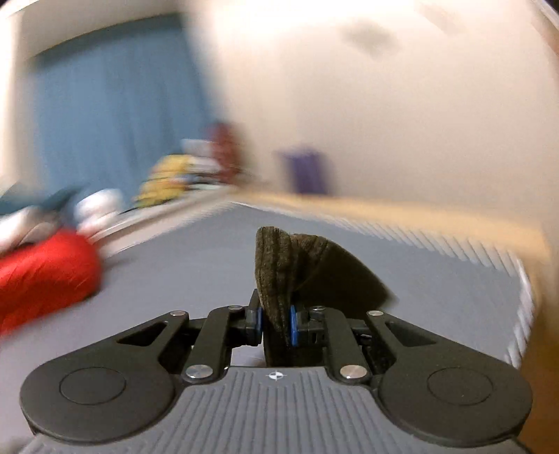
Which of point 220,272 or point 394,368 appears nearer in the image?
point 394,368

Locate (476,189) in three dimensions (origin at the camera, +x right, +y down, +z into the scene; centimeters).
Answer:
(76.0, -18.5, 80.4)

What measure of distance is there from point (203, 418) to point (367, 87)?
50.77 inches

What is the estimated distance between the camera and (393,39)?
2.603 ft

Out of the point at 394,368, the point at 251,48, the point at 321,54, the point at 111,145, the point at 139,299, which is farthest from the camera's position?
the point at 111,145

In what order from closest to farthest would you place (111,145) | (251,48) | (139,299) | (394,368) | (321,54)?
(394,368)
(139,299)
(321,54)
(251,48)
(111,145)

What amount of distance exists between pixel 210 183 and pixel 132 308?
4.161 feet

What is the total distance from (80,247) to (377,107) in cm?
141.9

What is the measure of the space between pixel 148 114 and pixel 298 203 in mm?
1672

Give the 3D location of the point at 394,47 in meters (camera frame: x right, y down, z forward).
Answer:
(0.476, -0.800, 0.812)

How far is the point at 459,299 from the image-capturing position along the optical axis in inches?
14.03

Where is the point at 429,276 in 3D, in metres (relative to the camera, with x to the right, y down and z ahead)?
(0.293, 0.077, 0.456)

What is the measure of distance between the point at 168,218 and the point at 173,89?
52.13 inches

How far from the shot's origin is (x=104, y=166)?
1.77m

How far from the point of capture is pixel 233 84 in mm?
1663

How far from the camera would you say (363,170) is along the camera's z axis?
1.26 metres

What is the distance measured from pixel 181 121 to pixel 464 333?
2415 mm

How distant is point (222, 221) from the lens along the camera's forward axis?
4.420 ft

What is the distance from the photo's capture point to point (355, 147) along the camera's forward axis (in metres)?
1.24

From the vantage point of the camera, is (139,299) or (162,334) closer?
(162,334)

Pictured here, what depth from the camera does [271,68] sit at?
138.9 centimetres

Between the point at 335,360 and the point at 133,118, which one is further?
the point at 133,118

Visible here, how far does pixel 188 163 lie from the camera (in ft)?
5.54
